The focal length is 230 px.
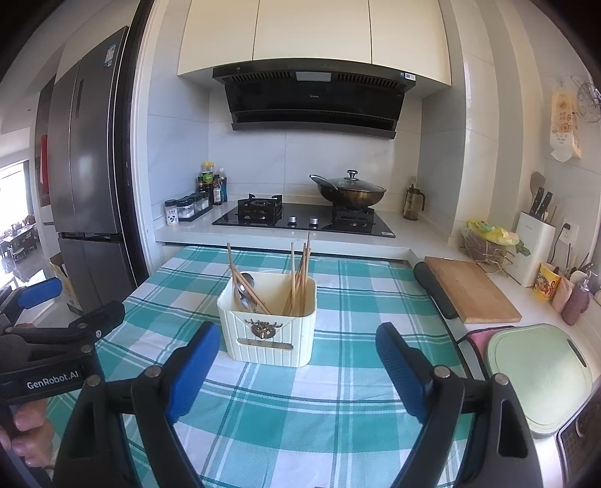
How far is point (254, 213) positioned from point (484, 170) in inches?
41.50

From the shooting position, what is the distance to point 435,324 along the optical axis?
48.9 cm

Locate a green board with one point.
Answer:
(541, 375)

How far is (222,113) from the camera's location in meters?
1.128

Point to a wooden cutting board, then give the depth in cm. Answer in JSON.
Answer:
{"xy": [471, 291], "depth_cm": 47.4}

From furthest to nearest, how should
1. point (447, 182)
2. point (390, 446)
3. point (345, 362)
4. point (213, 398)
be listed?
point (447, 182) → point (345, 362) → point (213, 398) → point (390, 446)

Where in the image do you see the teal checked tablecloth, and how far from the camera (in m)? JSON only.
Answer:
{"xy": [301, 405], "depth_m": 0.319}

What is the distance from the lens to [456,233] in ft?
2.643

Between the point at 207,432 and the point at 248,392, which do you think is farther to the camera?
the point at 248,392

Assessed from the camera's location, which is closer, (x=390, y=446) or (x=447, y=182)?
(x=390, y=446)

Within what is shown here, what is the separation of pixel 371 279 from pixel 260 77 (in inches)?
38.87

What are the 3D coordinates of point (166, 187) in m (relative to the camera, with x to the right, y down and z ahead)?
(-0.593, -0.333, 0.901)

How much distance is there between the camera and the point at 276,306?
1.523 ft

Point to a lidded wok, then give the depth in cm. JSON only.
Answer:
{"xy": [348, 192], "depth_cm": 88.9}

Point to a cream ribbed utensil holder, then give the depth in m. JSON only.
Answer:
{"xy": [269, 330], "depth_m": 0.351}

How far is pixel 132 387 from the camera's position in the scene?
0.061 m

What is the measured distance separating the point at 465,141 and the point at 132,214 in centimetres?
137.2

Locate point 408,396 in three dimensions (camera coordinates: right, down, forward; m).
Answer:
(0.046, 0.056, 0.075)

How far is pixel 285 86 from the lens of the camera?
0.874 m

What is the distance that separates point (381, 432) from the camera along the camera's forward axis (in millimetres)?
264

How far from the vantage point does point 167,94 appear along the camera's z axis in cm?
70.8

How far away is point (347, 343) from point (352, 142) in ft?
3.639
